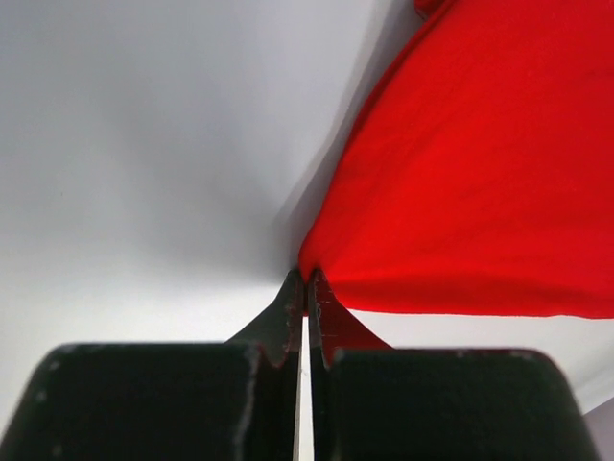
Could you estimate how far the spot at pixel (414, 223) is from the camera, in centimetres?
Around 14.7 centimetres.
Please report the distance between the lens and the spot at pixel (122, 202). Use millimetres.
Around 104 millimetres.
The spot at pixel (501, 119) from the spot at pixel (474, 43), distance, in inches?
Around 1.3 inches.
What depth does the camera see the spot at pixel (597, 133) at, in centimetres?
Around 14.4 centimetres.
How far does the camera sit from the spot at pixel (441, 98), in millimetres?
Around 112 millimetres.
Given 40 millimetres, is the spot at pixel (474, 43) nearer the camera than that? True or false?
False.
